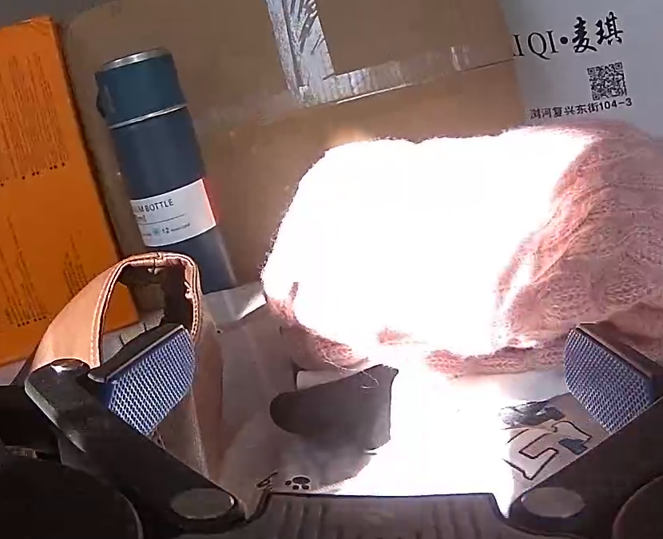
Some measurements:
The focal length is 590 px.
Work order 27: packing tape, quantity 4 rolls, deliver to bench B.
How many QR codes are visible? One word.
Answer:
One
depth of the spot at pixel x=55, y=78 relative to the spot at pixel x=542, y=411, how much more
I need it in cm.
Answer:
by 20.0 cm
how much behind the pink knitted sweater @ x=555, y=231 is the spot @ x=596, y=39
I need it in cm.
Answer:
The spot @ x=596, y=39 sits 34.6 cm further back.
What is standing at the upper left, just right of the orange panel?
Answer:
A dark blue bottle
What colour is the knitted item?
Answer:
Pink
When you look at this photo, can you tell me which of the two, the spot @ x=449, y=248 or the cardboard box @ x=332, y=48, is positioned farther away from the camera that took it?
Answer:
That's the cardboard box.
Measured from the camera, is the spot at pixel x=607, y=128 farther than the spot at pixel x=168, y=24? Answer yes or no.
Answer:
No.
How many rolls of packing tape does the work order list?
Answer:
The work order lists 4 rolls of packing tape.
